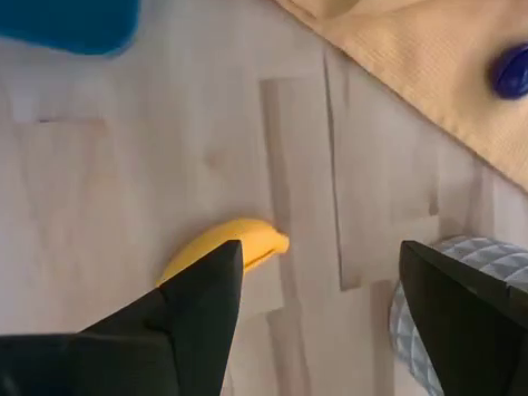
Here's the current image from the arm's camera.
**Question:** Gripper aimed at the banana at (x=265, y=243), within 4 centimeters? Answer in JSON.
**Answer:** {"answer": false}

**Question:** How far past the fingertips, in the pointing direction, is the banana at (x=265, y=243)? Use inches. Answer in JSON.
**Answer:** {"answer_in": 3.8}

